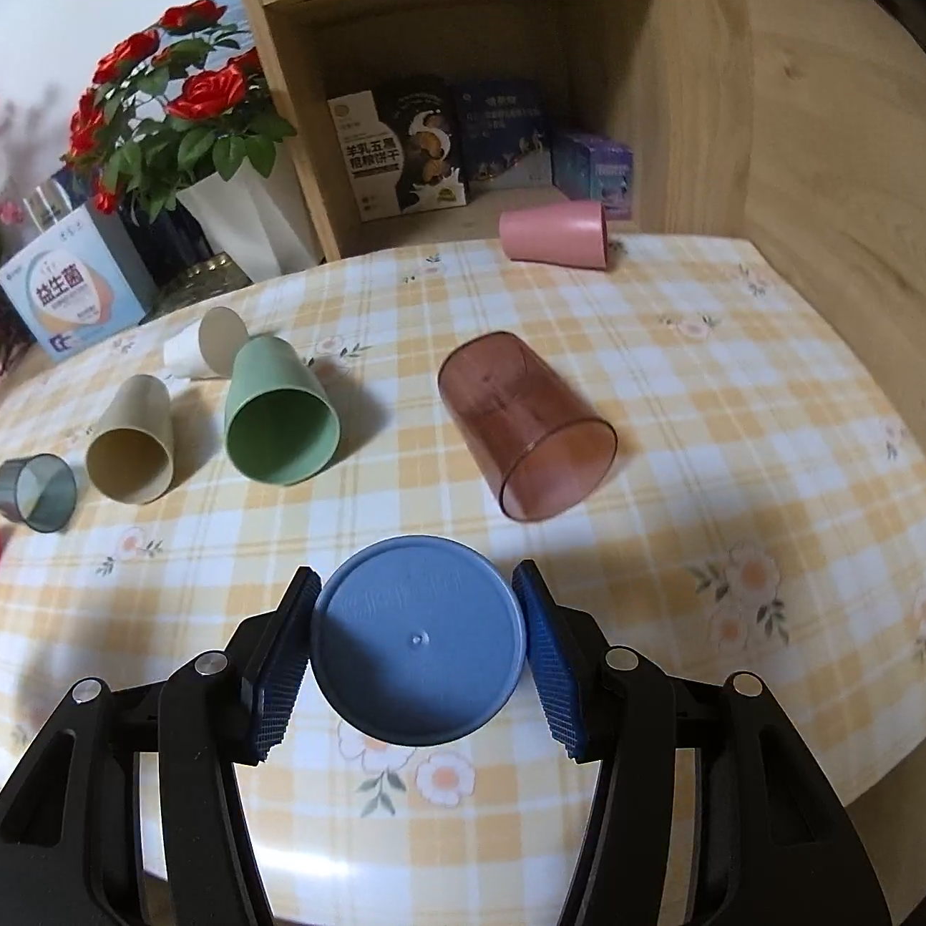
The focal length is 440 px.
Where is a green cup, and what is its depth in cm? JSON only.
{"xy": [279, 420], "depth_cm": 31.3}
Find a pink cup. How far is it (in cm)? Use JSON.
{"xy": [562, 232], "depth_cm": 36.1}
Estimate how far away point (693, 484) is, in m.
0.23
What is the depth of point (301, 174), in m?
0.39
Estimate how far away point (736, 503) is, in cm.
21.2
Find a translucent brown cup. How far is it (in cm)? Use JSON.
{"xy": [510, 420], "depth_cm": 20.2}
